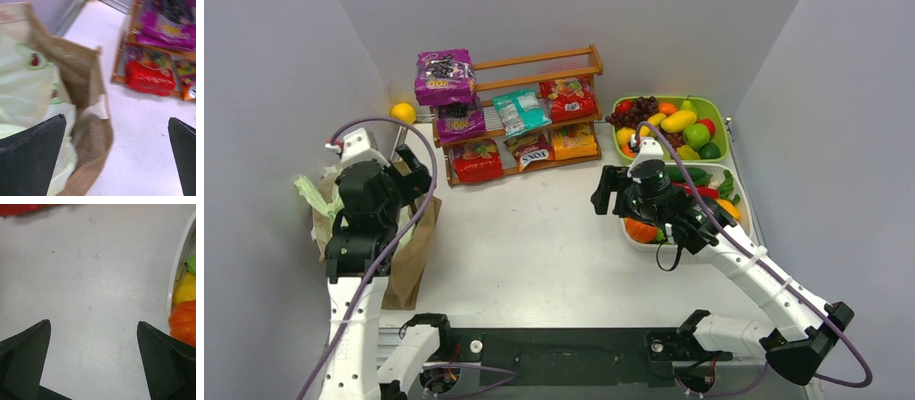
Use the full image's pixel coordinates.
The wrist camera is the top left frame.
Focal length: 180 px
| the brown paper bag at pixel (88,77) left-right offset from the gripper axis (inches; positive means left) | +2 |
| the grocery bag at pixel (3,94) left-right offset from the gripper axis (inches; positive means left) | +6 |
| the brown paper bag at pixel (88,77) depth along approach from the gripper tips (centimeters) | 13 |
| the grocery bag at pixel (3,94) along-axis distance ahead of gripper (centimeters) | 8 |
